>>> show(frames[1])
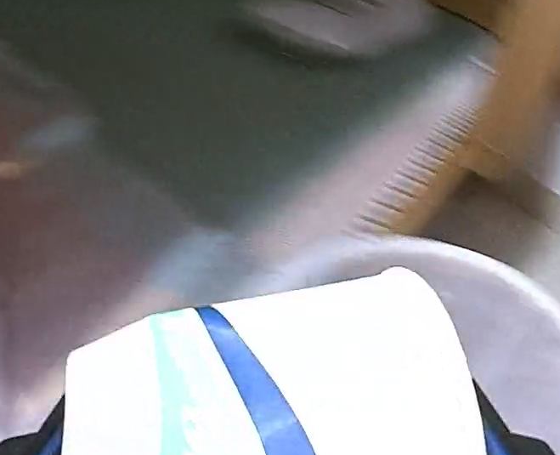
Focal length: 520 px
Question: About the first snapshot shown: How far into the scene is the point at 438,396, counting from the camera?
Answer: approximately 9.6 cm

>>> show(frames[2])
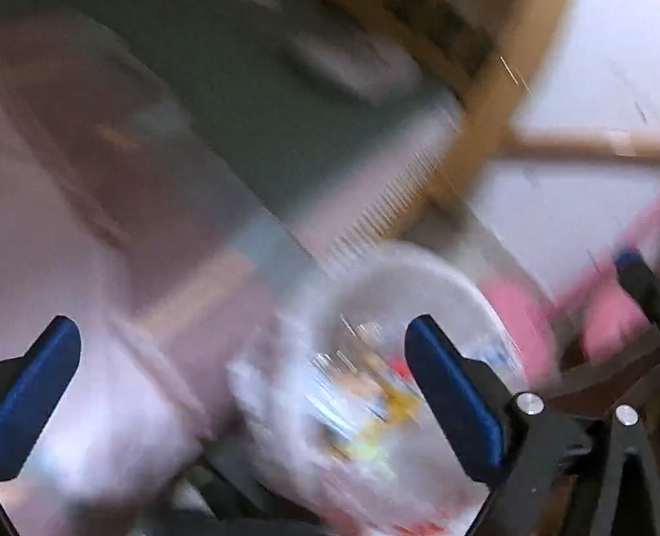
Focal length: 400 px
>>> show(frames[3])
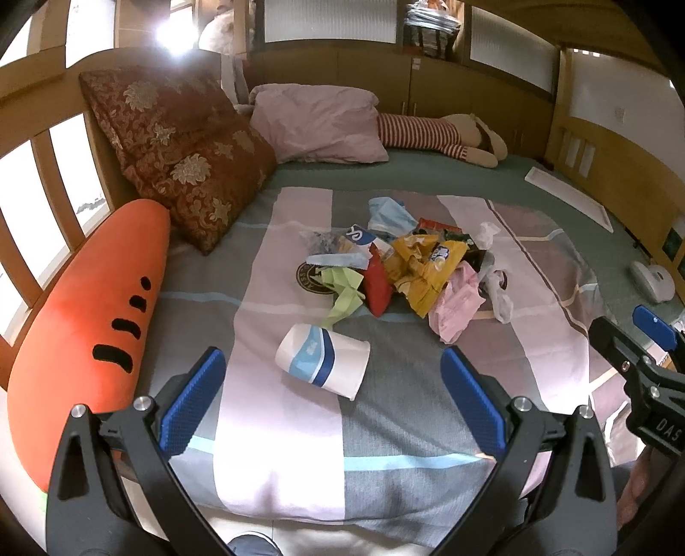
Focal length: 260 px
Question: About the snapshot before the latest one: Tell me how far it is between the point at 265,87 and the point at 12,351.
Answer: approximately 54.1 cm

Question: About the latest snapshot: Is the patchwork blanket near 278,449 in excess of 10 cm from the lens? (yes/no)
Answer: yes

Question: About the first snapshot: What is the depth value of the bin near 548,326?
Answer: approximately 32.0 cm

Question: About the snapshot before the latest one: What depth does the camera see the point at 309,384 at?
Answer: approximately 27.9 cm

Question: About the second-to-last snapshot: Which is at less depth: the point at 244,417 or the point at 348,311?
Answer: the point at 244,417

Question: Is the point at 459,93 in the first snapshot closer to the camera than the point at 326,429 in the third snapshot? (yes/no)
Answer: no

